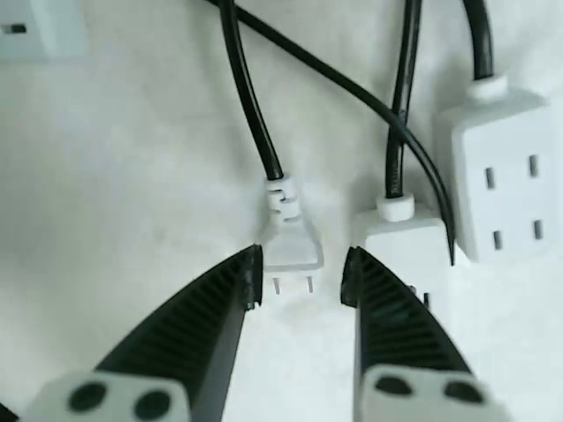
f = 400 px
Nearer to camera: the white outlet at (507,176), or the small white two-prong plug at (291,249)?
The white outlet
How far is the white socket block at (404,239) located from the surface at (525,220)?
~3.6 cm
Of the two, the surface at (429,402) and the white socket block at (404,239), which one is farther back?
The white socket block at (404,239)
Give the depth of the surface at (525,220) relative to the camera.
~12.4 cm
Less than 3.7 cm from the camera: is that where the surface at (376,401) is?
No
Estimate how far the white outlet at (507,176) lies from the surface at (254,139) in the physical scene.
~7.6 cm
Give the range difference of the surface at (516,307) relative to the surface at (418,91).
~3.6 cm
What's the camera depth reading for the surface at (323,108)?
~12.9 cm
